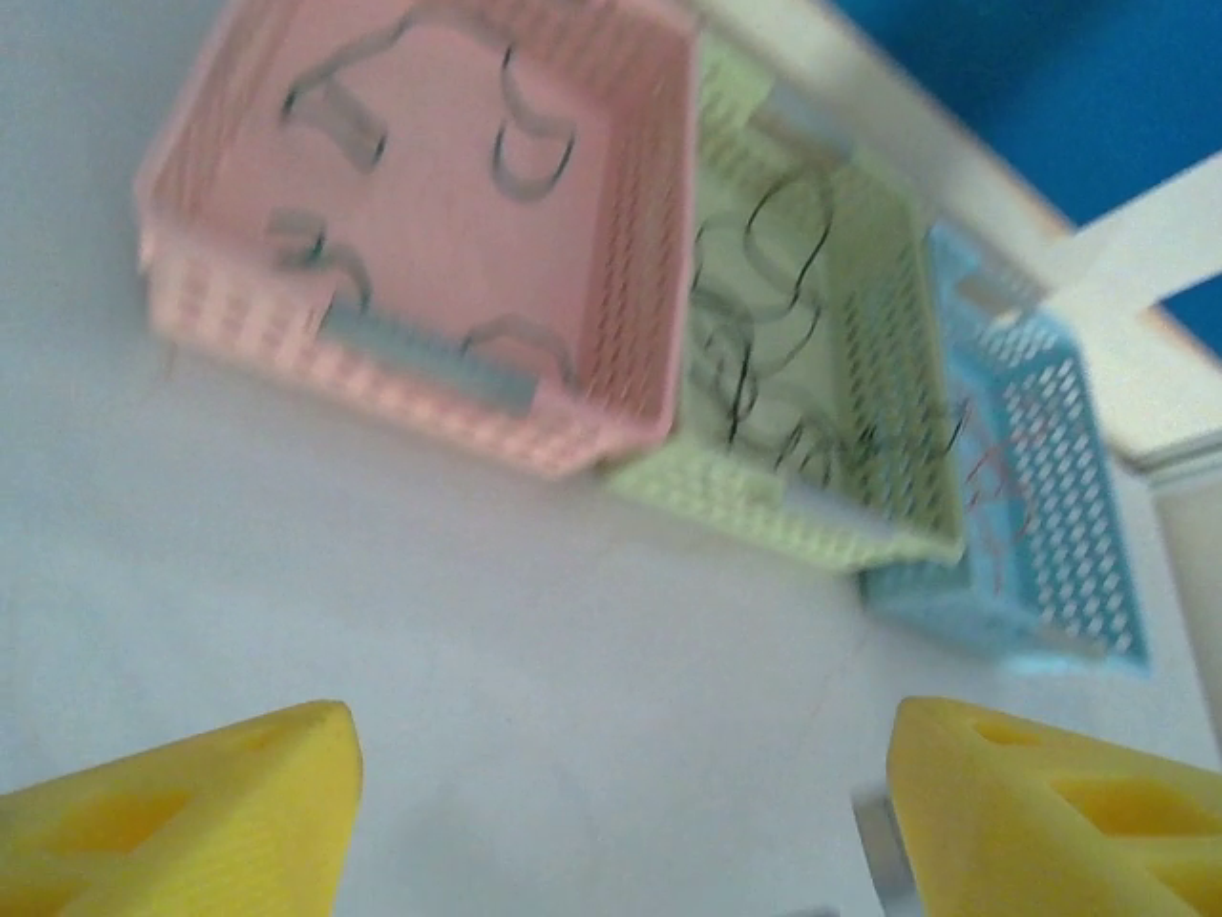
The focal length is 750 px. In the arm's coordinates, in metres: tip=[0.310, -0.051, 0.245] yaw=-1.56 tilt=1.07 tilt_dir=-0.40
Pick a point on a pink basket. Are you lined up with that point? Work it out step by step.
Pink basket: at (478, 163)
Going straight down, the gripper lands at: (242, 814)
Offset right in the image ≈ 0.049 m
Offset up in the image ≈ 0.329 m
Image right, in the arm's axes = (cos(yaw), sin(yaw)) = (cos(-1.56), sin(-1.56)) = (0.011, -1.000)
Image up, in the arm's axes = (-sin(yaw), cos(yaw)) = (1.000, 0.011)
Move = offset right × image right + offset up × image up = 0.049 × (0.011, -1.000) + 0.329 × (1.000, 0.011) = (0.330, -0.045) m
Goal = tip + move = (0.310, -0.051) + (0.330, -0.045) = (0.640, -0.096) m
Distance to move = √(0.330² + (-0.045)²) = 0.333 m
Lined up (within 0.02 m)? 0.333 ≥ 0.02, so no
